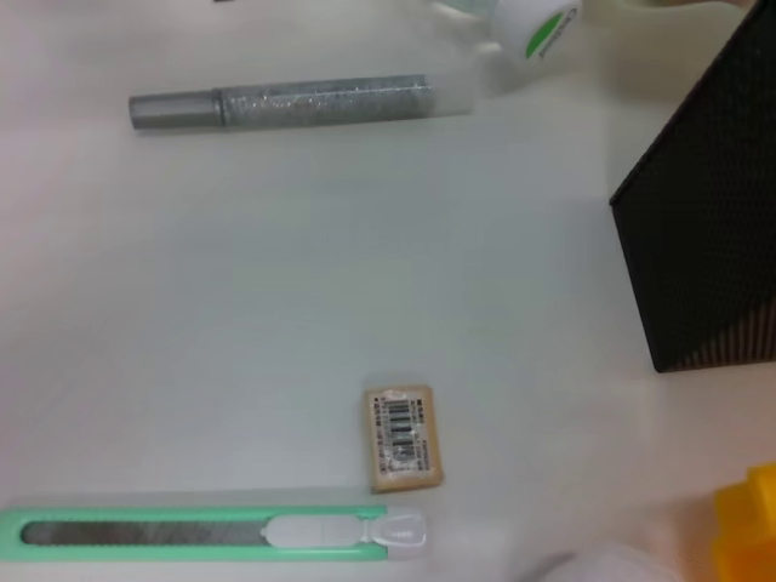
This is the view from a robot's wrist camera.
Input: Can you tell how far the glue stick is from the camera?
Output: That's 27.7 cm.
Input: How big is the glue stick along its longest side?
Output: Approximately 13.3 cm.
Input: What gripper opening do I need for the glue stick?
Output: 1.6 cm
